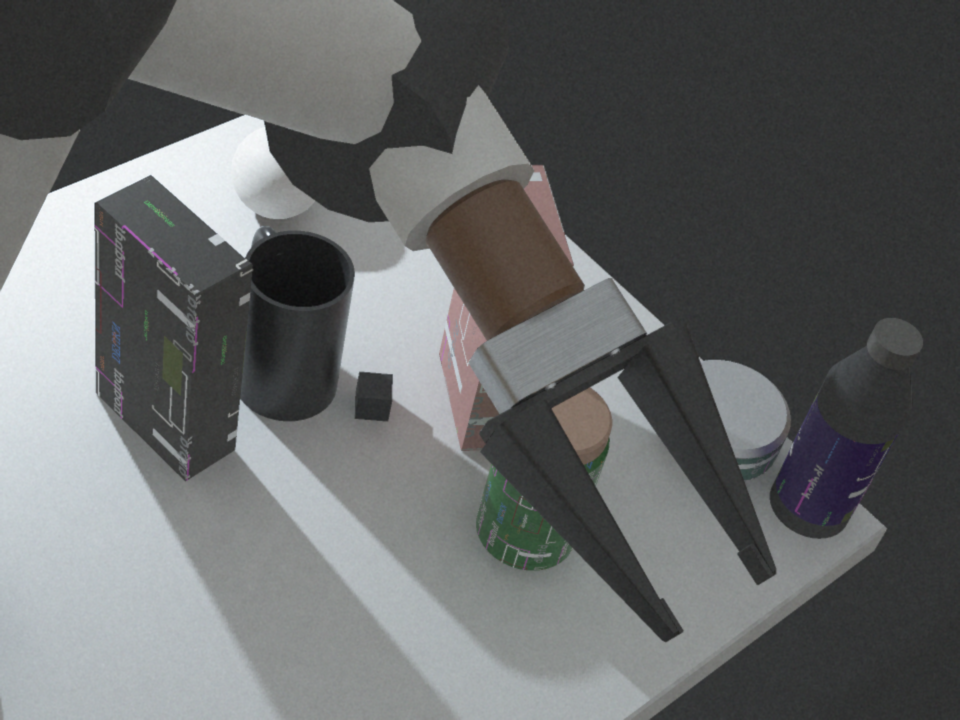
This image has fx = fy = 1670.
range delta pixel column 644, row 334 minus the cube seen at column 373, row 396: -35.9 cm
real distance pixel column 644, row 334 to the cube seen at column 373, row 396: 38.8 cm
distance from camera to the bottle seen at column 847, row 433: 102.2 cm
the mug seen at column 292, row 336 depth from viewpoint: 102.7 cm
